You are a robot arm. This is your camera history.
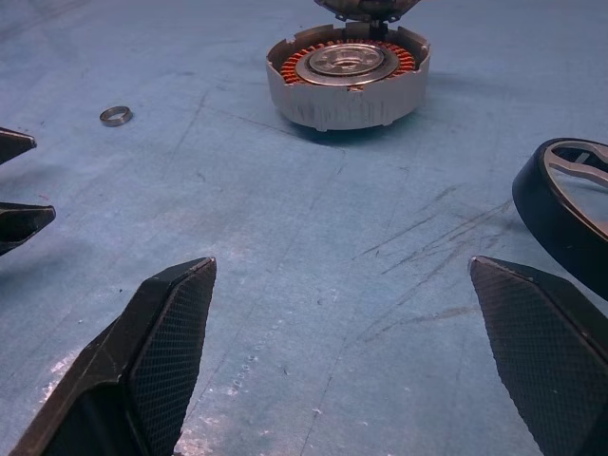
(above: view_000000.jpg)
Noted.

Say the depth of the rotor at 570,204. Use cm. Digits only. 13.8
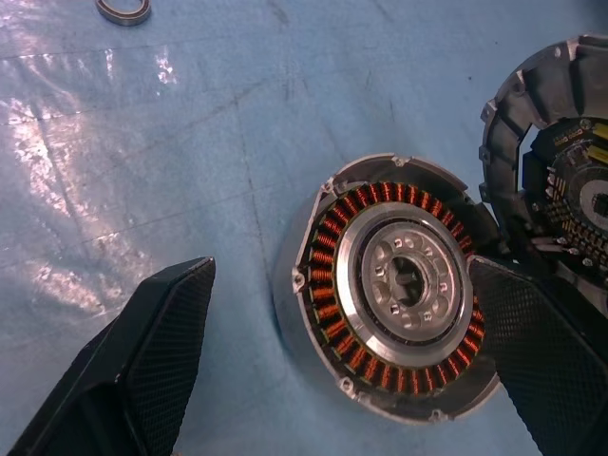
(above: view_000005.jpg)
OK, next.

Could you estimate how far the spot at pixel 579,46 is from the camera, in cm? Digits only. 10.4
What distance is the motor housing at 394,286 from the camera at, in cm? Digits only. 14.1
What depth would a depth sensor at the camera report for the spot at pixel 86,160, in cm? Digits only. 13.0
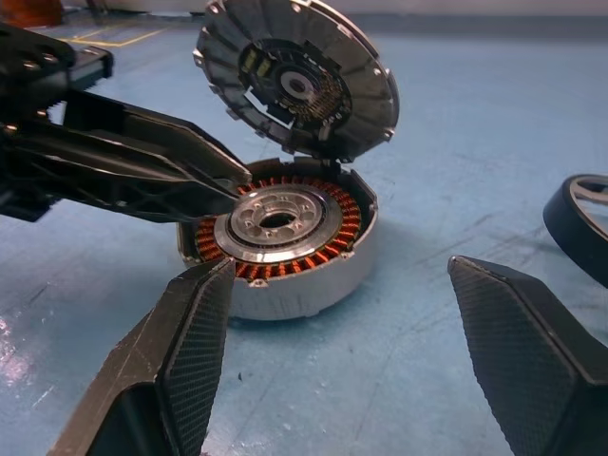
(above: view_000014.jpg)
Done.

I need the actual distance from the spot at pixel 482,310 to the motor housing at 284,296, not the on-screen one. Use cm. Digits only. 8.2
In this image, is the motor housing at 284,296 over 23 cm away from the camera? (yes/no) no
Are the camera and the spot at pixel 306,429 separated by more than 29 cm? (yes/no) no
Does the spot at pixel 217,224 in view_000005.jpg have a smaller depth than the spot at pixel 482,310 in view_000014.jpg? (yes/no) no
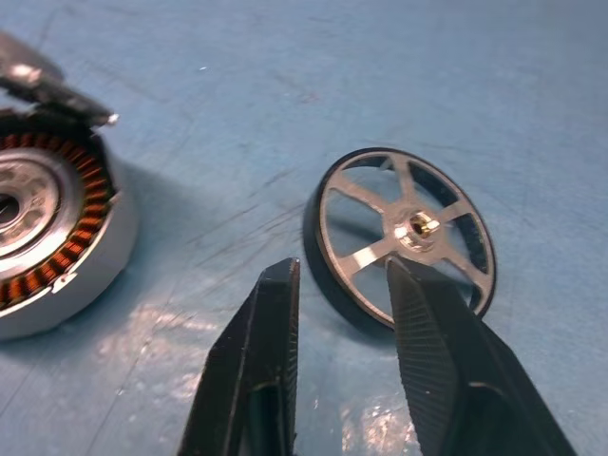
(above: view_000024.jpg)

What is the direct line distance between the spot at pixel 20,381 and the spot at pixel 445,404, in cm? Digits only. 15.2
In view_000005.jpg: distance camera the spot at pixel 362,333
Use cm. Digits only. 12.9
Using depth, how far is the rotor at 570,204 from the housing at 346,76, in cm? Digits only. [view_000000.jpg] 12.9
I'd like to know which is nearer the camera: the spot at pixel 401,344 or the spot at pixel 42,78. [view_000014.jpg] spot at pixel 42,78
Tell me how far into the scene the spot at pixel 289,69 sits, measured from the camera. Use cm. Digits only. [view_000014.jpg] 16.0
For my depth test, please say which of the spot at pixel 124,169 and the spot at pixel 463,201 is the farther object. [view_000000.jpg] spot at pixel 124,169
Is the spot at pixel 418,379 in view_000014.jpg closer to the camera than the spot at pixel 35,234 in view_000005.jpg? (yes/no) no
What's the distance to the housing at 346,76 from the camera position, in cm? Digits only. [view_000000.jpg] 21.0
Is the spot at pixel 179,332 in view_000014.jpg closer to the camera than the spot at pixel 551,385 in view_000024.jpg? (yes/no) yes
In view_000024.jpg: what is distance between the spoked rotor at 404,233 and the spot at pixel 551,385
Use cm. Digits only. 9.1
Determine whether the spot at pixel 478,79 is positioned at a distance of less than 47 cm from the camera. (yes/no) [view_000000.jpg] yes
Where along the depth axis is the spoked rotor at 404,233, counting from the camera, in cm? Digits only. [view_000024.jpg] 16.2
